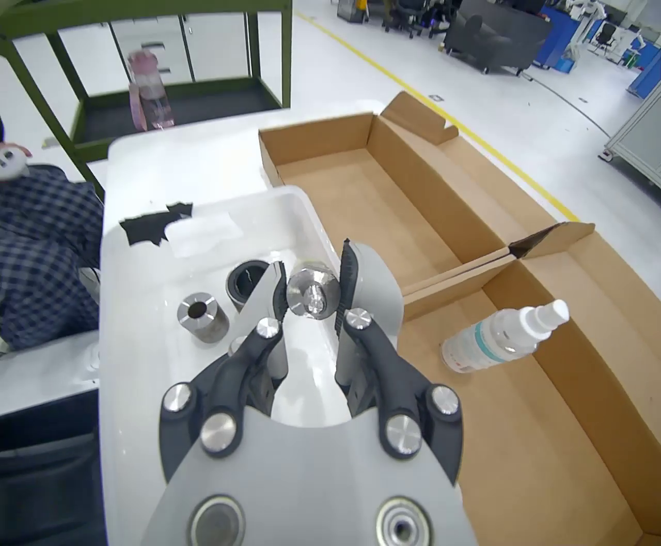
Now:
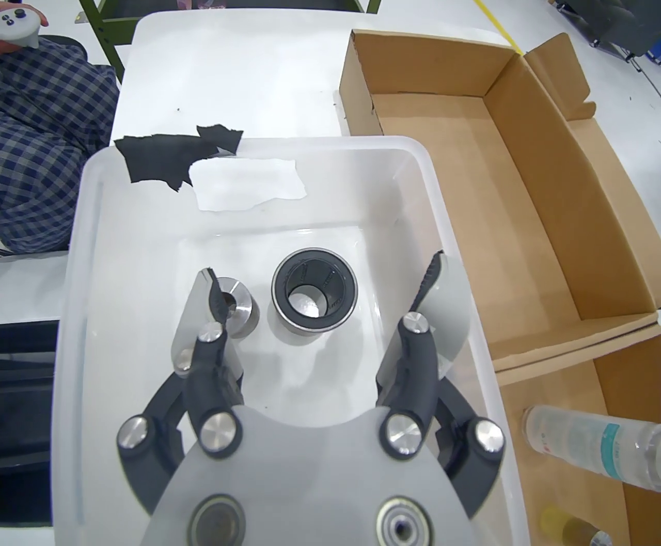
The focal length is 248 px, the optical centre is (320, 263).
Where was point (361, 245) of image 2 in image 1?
[294, 261]
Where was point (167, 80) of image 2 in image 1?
[139, 184]
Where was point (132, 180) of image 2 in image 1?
[130, 244]
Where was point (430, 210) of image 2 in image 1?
[310, 221]
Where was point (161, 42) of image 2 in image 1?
[131, 159]
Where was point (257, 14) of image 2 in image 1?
[198, 127]
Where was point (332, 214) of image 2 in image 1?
[268, 244]
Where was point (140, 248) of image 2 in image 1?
[137, 292]
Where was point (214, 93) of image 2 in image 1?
[175, 186]
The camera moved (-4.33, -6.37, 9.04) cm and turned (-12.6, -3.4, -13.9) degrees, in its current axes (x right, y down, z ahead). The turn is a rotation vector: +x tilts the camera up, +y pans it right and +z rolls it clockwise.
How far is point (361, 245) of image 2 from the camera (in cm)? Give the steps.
Same point in image 1: (294, 261)
Lens distortion: small
With the camera's turn undone = (294, 261) rotated by (12.6, 3.4, 13.9) degrees = (316, 201)
Parallax in x = 316 - 361 = -45 px
Pixels from centre = 316 - 320 = -4 px
Depth = (focal length × move right - pixels from centre × move ahead) / parallax = (248 × (-4.33) - (-4) × 9.04) / (-45) = (-1073.84 - (-36.16)) / (-45) = -1037.68 / (-45) = 23.1 cm
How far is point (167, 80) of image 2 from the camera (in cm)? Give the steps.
Same point in image 1: (139, 184)
Lens distortion: too large to triangulate
Depth by eye ≈ 27.8 cm
